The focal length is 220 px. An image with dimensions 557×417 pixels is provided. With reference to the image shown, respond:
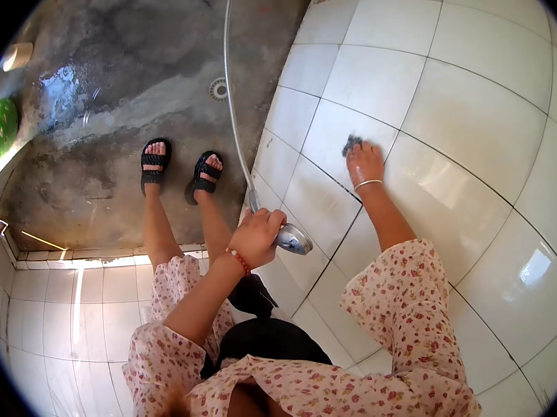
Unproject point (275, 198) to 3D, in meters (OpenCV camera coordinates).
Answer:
(-0.011, -0.040, 0.850)

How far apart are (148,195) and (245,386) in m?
0.69

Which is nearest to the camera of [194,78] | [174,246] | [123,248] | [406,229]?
[406,229]

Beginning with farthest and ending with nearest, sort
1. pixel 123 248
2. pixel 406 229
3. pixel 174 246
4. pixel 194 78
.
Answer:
pixel 123 248 → pixel 194 78 → pixel 174 246 → pixel 406 229

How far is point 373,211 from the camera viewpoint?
1.310 ft

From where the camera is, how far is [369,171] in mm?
426

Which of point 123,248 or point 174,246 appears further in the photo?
point 123,248

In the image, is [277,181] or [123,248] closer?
[277,181]

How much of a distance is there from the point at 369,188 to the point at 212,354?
0.47 meters

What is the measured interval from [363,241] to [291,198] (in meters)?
0.32

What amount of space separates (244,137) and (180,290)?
29.11 inches

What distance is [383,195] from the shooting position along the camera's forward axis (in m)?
0.40

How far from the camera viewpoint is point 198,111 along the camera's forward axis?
765 millimetres

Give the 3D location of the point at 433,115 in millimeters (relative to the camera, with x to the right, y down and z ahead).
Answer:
(315, -192, 324)

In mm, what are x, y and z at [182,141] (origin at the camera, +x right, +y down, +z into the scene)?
(-405, -282, 811)

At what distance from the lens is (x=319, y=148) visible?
62.0 centimetres

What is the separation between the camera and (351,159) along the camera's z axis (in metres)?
0.45

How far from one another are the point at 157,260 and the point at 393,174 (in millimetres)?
651

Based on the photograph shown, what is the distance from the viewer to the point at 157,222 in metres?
0.60

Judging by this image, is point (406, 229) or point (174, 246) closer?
point (406, 229)

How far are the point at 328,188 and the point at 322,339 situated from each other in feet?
1.71

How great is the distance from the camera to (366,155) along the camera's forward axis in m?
0.43

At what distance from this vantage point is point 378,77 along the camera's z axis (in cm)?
42.1
